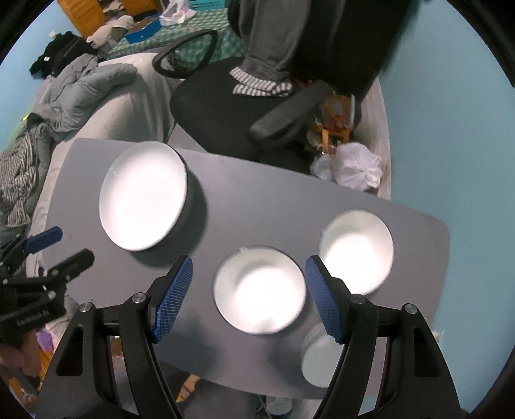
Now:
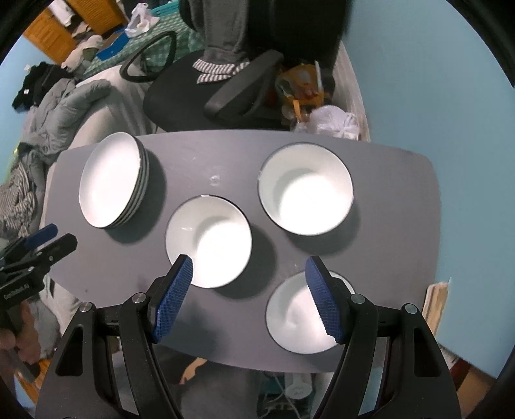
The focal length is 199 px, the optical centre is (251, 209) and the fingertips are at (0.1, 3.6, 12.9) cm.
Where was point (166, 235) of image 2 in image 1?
[214, 282]
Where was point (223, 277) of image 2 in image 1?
[266, 326]
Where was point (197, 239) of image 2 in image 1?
[238, 282]
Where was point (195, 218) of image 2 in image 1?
[242, 262]
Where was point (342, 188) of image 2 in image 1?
[382, 256]
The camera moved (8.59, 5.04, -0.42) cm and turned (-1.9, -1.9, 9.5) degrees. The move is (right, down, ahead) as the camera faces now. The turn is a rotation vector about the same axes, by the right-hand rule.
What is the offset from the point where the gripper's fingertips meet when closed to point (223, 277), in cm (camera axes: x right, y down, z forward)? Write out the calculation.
Match in image 1: (266, 326)
Lens distortion: too large to triangulate
Estimated depth ~ 23.2 cm
Right of the camera ~ -3.4 cm
Down from the camera ~ 8.4 cm
Offset = (right, down, depth) - fingertips = (-3.4, 8.4, 23.2) - (0.1, 3.6, 12.9) = (-3.5, 4.8, 10.3) cm
Would closing now pinch that exact spot? no
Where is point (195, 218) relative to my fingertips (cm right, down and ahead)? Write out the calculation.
Match in image 1: (242, 262)
Lens distortion: small
Corrected for the turn = (242, 262) rotated by (1.9, 1.9, -9.5) degrees = (257, 255)
Shift in x = 257 - 195 = 62 px
Pixels from centre = 257 - 251 = 6 px
Depth = (focal length * move right - pixels from centre * move ahead) / shift = (199 * 8.59 - 6 * (-0.42)) / 62 = (1709.41 - (-2.52)) / 62 = 1711.93 / 62 = 27.6 cm
Right of the camera = (x - centre x) * depth / focal length = (195 - 251) * 27.6 / 199 = -7.8 cm
Down from the camera = (y - centre y) * depth / focal length = (218 - 209) * 27.6 / 199 = 1.2 cm
Offset = (right, down, depth) - fingertips = (-7.8, 1.2, 27.6) - (0.1, 3.6, 12.9) = (-7.9, -2.4, 14.7) cm
Would closing now pinch that exact spot? no
